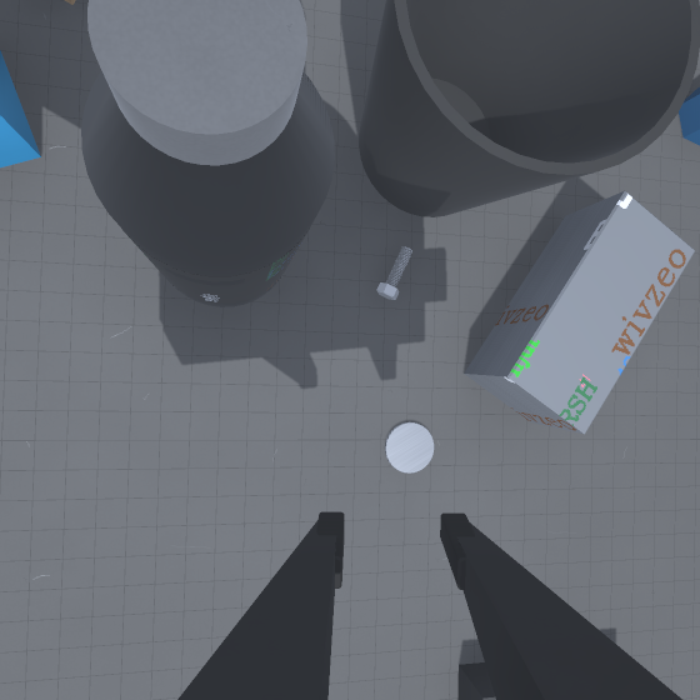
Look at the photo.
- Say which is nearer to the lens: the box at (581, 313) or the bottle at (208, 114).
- The bottle, it seems.
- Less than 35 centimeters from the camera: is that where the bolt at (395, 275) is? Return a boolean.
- True
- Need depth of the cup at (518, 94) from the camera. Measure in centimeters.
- 21.7 centimeters or so.
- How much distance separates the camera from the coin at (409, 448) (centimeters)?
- It's about 23.1 centimeters away.
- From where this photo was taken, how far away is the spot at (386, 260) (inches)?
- The spot at (386, 260) sits about 9.1 inches away.
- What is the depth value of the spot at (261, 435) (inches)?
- It's 8.7 inches away.
